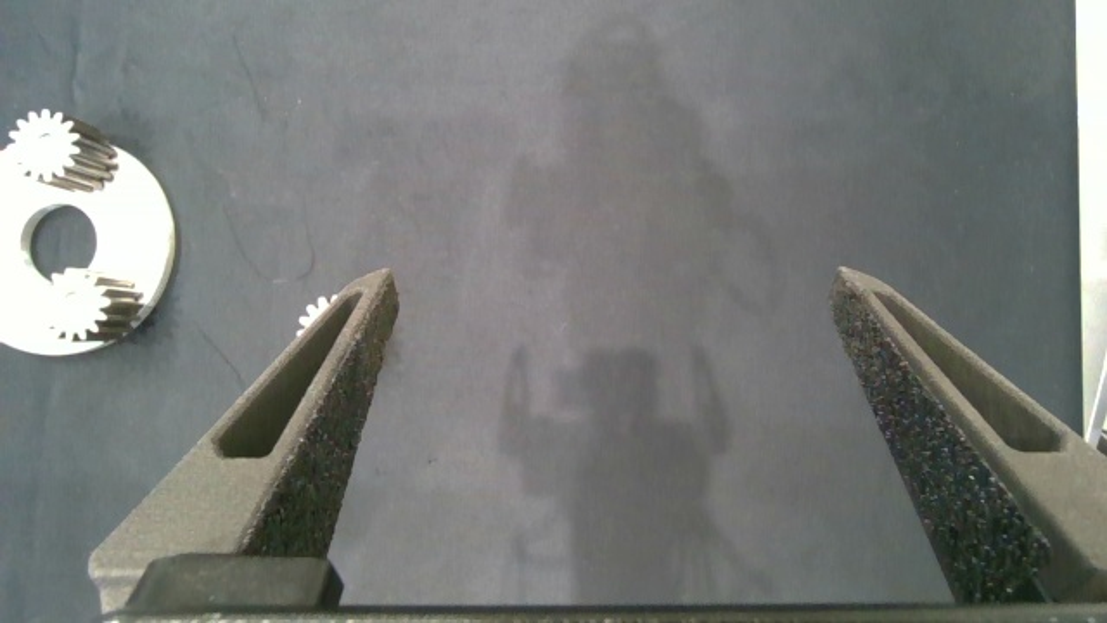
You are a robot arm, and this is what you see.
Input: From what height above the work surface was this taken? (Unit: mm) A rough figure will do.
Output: 338mm
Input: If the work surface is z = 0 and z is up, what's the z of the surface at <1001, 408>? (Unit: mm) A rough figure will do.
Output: 248mm
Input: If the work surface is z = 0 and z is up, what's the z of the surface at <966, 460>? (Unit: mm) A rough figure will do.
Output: 255mm
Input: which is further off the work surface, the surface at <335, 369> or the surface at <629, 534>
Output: the surface at <335, 369>
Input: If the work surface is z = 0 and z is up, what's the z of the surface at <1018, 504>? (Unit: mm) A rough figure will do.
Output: 263mm
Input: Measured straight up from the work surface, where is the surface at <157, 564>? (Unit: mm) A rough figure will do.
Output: 278mm
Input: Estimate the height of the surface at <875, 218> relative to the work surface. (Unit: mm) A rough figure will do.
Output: 0mm
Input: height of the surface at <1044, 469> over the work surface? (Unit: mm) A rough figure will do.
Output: 261mm
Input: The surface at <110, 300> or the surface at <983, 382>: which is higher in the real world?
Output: the surface at <983, 382>
